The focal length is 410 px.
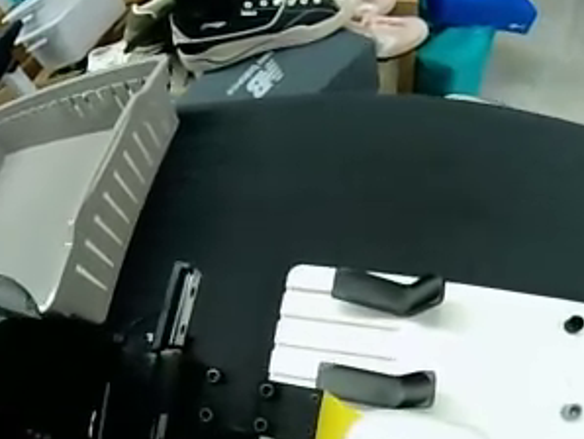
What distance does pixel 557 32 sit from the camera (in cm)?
158.2

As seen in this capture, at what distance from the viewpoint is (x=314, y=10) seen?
0.603 metres

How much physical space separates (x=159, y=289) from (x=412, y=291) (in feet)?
0.641

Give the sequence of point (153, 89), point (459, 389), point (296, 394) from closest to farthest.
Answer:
point (296, 394) → point (459, 389) → point (153, 89)

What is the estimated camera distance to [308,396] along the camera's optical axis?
12.6 centimetres

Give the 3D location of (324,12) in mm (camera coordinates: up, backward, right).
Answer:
(337, -607, 34)

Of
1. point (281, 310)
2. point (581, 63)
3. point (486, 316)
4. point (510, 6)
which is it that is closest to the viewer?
point (486, 316)

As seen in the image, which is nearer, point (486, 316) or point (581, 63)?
point (486, 316)

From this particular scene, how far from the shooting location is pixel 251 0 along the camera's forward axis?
1.893 ft

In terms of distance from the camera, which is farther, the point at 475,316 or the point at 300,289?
the point at 300,289

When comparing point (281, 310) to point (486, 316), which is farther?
point (281, 310)

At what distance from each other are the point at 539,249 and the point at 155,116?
1.130ft

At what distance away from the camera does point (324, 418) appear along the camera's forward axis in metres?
0.121

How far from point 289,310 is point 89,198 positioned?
0.171 m

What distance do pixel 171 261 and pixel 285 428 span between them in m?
0.228

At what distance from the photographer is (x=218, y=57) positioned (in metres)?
0.621

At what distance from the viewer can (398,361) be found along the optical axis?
0.241 metres

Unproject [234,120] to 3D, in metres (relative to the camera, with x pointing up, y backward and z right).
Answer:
(0.099, -0.399, -0.058)

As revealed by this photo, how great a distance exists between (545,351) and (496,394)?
0.046 meters

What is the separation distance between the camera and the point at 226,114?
40.6cm

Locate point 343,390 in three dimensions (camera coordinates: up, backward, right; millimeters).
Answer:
(-96, -216, 28)

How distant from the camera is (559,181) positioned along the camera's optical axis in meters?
0.296

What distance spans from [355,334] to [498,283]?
4.27 inches
